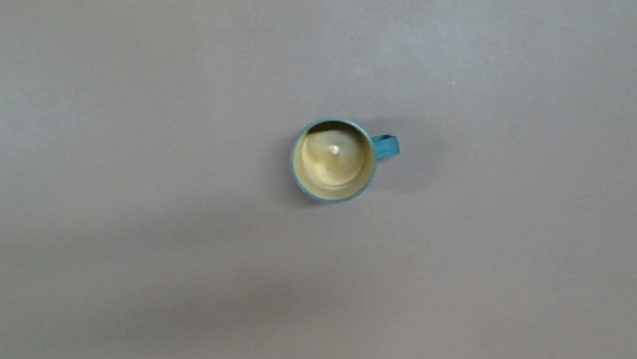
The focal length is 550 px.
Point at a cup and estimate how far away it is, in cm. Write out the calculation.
Position in the image: (334, 161)
Endpoints: (292, 146), (374, 175)
Apparent span = √((374 − 292)² + (175 − 146)²) = 87 px
Physical span ≈ 9.4 cm
Distance from the camera = focal length × physical span ÷ apparent span = 550 × 9.4 ÷ 87 = 59.4 cm
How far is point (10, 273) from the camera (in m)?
0.65
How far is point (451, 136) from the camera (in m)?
0.61
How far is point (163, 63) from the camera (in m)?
0.60
